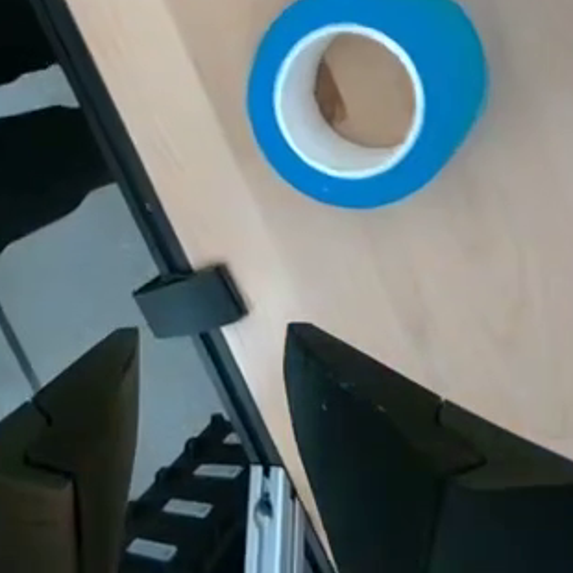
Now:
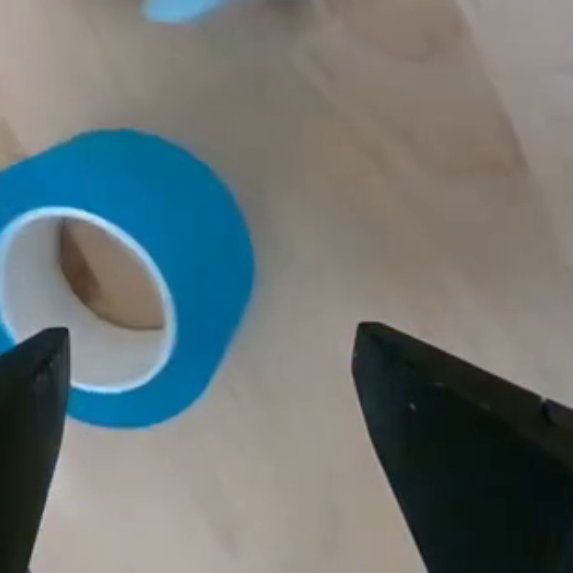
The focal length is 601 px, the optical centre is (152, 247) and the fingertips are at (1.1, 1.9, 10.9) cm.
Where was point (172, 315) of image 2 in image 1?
[421, 110]
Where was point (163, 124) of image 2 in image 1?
out of view
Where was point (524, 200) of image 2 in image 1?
out of view
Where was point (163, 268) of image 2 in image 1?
[421, 75]
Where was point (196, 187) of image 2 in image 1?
[451, 24]
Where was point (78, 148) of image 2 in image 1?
out of view
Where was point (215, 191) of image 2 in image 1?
[465, 28]
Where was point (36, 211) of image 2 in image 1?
[326, 28]
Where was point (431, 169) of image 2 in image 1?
out of view
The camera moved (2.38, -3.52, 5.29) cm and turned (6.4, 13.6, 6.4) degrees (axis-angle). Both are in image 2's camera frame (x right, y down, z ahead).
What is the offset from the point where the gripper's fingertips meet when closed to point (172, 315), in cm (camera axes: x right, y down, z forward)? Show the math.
Same point in image 1: (421, 110)
Lens distortion: small
Without the rotation = (421, 110) rotated by (-6.4, -13.6, -6.4) degrees = (249, 167)
Disparity in y = 167 - 315 = -148 px
Pixels from centre = 167 - 247 = -80 px
Depth = (focal length * move down - pixels from centre * move ahead) / disparity = (601 * (-3.52) - (-80) * 5.29) / (-148) = (-2115.52 - (-423.2)) / (-148) = -1692.32 / (-148) = 11.4 cm
Right of the camera = (x - centre x) * depth / focal length = (172 - 152) * 11.4 / 601 = 0.4 cm
Down from the camera = (y - centre y) * depth / focal length = (315 - 247) * 11.4 / 601 = 1.3 cm
From the fingertips = (right, down, depth) - fingertips = (0.4, 1.3, 11.4) - (1.1, 1.9, 10.9) = (-0.7, -0.6, 0.5) cm
Would the fingertips close on that exact spot? maybe
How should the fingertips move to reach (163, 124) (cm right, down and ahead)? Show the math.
Same point in image 1: out of view, so can't triangulate
Depth: about 12.8 cm
Right of the camera = (x - centre x) * depth / focal length = (163 - 152) * 12.8 / 601 = 0.2 cm
Down from the camera = (y - centre y) * depth / focal length = (124 - 247) * 12.8 / 601 = -2.6 cm
From the fingertips = (right, down, depth) - fingertips = (0.2, -2.6, 12.8) - (1.1, 1.9, 10.9) = (-0.9, -4.5, 1.9) cm
Would the fingertips close on that exact spot? no
